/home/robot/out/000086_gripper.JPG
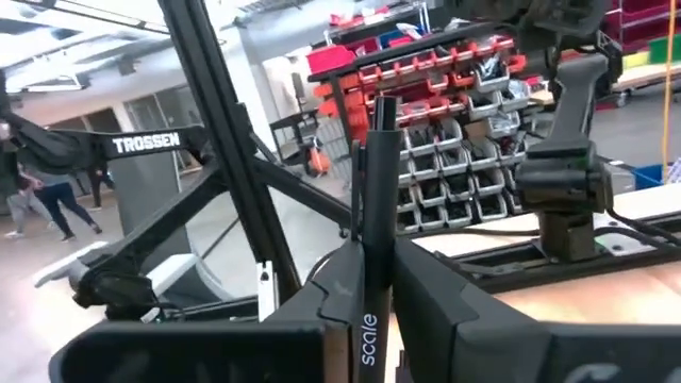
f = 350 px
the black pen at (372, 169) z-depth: 10 cm
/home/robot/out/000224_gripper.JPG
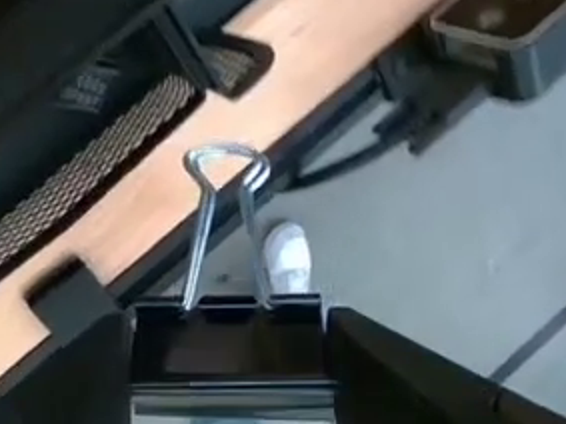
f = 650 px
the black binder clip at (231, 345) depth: 10 cm
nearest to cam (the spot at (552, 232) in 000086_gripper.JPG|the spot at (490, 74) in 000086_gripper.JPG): the spot at (552, 232) in 000086_gripper.JPG
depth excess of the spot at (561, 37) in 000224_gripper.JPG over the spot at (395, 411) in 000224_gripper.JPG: 16 cm
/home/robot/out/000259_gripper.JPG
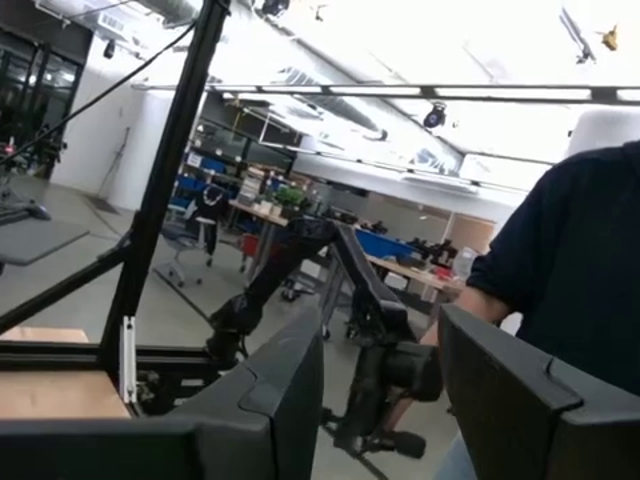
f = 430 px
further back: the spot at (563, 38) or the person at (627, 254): the spot at (563, 38)
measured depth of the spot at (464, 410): 9 cm
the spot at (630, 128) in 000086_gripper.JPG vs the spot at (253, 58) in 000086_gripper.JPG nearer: the spot at (630, 128) in 000086_gripper.JPG
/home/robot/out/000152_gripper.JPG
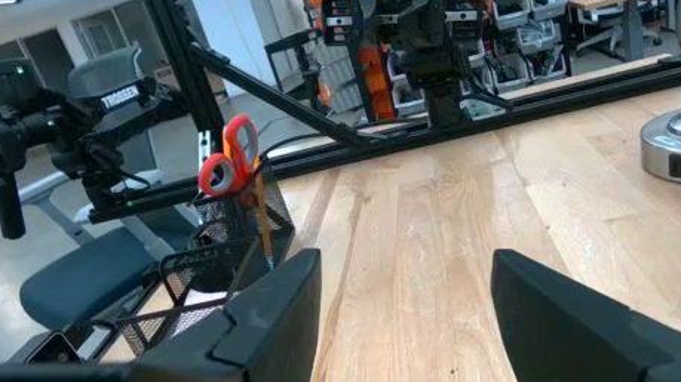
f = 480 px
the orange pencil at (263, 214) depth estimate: 50 cm
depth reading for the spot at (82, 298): 136 cm
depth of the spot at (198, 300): 47 cm
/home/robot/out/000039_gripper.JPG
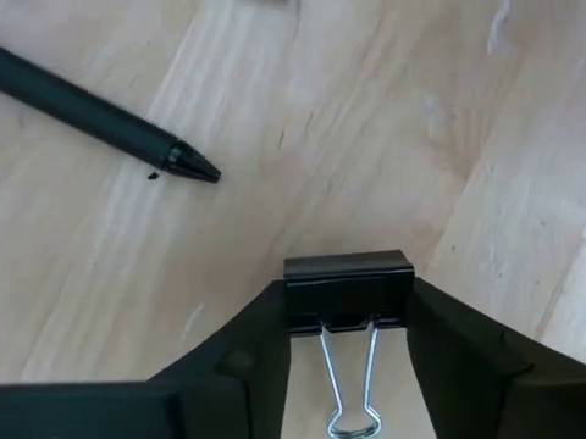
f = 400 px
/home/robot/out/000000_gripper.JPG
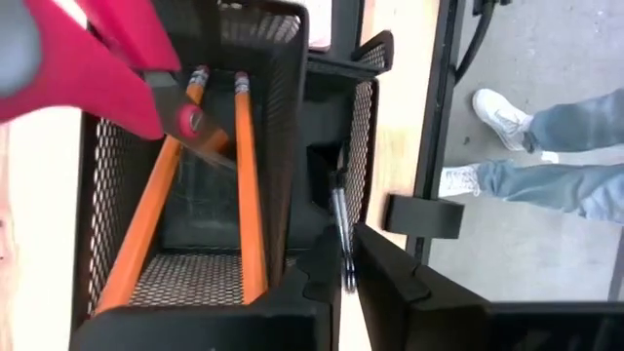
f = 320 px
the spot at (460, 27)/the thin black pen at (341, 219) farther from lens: the spot at (460, 27)
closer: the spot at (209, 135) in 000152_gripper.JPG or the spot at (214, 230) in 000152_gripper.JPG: the spot at (214, 230) in 000152_gripper.JPG
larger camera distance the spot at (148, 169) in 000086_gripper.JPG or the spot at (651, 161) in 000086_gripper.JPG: the spot at (651, 161) in 000086_gripper.JPG
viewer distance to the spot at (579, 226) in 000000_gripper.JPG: 127 cm
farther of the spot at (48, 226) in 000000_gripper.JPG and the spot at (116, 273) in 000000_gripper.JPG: the spot at (48, 226) in 000000_gripper.JPG
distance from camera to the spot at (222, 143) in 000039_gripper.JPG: 11 cm
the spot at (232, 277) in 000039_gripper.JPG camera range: 11 cm
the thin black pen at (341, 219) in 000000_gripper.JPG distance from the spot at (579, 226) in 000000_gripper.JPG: 159 cm
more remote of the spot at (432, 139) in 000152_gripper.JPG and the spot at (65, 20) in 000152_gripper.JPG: the spot at (65, 20) in 000152_gripper.JPG
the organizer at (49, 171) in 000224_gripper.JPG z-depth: 20 cm
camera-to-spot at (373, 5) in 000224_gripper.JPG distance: 26 cm
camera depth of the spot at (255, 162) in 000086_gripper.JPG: 38 cm
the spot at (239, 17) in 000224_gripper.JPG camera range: 23 cm
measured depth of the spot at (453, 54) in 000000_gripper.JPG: 21 cm
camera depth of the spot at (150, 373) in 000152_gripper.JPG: 4 cm
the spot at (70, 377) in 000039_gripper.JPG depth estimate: 10 cm
